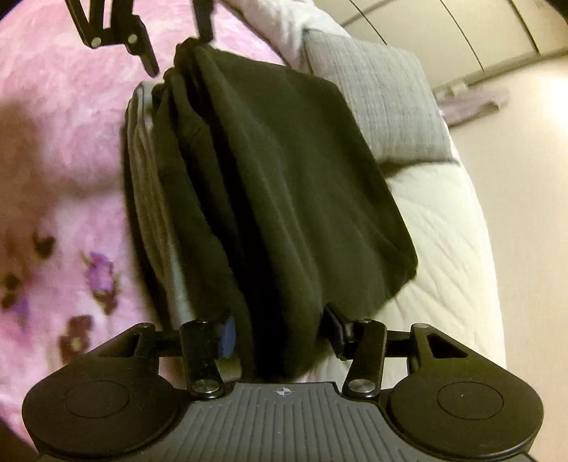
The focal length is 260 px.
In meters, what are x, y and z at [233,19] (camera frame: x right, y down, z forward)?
(-0.111, -0.598, 0.523)

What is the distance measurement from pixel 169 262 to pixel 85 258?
0.103 metres

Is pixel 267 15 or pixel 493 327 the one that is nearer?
pixel 493 327

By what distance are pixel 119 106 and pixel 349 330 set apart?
0.317m

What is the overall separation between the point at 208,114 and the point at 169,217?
60 millimetres

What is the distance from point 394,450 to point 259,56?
71.0 cm

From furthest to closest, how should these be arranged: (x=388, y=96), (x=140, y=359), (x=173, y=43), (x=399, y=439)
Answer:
(x=388, y=96)
(x=173, y=43)
(x=140, y=359)
(x=399, y=439)

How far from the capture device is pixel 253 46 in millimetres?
538

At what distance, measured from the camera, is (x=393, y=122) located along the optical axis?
497mm

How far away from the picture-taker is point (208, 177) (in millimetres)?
130

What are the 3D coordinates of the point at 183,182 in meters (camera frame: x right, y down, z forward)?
(-0.048, -0.032, 0.134)

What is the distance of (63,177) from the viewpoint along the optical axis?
0.593 feet

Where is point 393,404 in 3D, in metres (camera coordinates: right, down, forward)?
(0.027, 0.036, 0.049)

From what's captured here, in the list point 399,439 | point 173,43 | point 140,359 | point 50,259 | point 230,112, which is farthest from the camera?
point 173,43

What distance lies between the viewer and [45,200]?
0.164 metres

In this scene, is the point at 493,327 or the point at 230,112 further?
the point at 493,327

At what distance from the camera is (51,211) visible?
0.546 feet

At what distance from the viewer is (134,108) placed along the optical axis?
0.184m

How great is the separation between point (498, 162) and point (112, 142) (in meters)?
1.051

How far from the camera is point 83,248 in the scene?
0.601 feet

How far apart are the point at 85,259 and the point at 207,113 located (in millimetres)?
156

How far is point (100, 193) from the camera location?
207 mm

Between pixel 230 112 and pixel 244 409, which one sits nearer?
pixel 244 409
